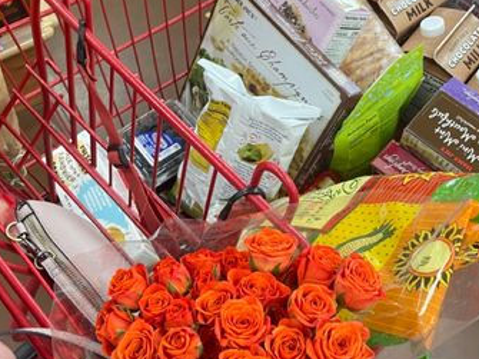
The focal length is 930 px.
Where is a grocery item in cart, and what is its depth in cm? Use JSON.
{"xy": [273, 69], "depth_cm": 118.2}
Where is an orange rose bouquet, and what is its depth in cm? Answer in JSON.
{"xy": [230, 353], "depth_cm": 76.7}
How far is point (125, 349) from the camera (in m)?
0.790
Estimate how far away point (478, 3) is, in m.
1.419
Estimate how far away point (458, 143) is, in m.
1.184
